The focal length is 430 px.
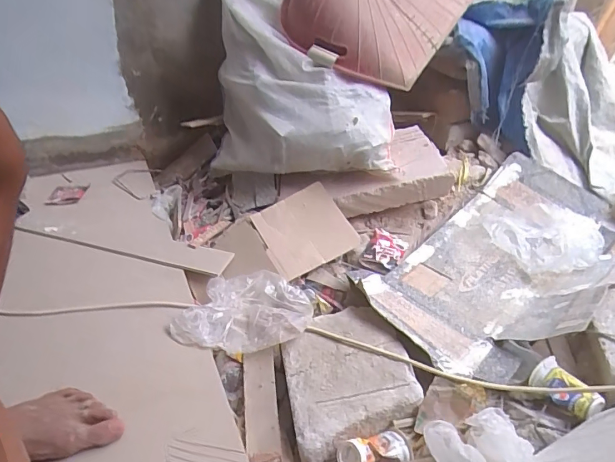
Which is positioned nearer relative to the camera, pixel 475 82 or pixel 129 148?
pixel 475 82

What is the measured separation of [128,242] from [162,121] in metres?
0.464

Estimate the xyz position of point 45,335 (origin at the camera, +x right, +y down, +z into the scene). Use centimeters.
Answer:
(-47.9, 19.2, 78.6)

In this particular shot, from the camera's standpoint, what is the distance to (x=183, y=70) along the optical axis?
1209 mm

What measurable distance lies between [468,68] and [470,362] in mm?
697

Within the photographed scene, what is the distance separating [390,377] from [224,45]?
3.036 ft

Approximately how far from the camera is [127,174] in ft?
4.069

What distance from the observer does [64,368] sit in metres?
0.745

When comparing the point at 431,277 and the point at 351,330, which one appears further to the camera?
the point at 431,277

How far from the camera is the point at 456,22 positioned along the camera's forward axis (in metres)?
1.092

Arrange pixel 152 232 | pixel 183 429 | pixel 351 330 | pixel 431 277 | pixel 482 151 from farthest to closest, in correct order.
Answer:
1. pixel 482 151
2. pixel 152 232
3. pixel 431 277
4. pixel 351 330
5. pixel 183 429

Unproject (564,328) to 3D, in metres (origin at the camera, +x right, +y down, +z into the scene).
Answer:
(0.399, 0.152, 0.668)

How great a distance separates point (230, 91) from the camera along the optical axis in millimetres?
1103

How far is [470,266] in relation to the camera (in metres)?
0.925

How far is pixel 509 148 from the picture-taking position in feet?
3.632

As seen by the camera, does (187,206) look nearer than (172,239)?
No

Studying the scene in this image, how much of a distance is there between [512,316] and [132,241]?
819mm

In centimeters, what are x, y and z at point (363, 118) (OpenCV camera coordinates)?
(12.3, -24.9, 94.8)

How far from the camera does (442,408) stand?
63.9 centimetres

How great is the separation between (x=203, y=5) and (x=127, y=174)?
1.663 feet

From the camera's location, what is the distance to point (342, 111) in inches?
38.00

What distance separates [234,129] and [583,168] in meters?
0.925

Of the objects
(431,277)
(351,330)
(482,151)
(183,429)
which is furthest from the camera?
(482,151)
